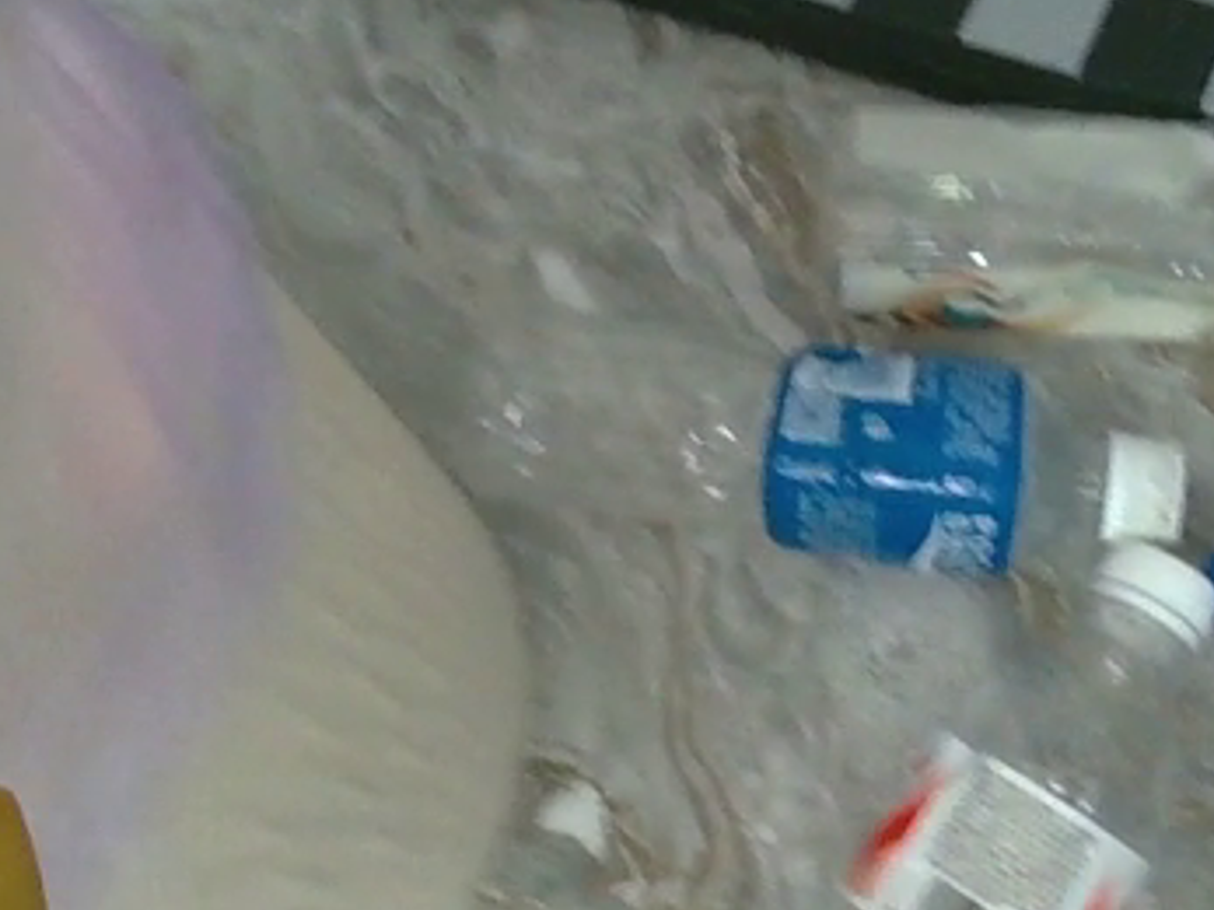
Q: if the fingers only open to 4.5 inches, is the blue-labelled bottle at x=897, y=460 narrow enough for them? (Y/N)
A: Y.
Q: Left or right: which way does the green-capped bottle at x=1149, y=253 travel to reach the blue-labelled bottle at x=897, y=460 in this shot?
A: Left.
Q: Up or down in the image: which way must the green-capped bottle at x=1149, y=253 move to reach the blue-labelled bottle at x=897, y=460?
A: Down.
